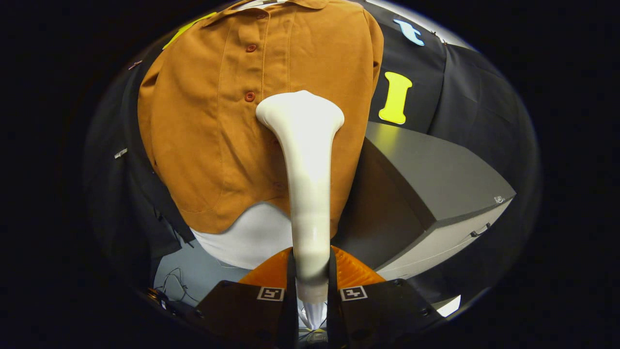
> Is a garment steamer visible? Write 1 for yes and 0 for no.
1
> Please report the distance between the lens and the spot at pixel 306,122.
13.7 centimetres
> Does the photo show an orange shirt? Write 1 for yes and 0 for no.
1
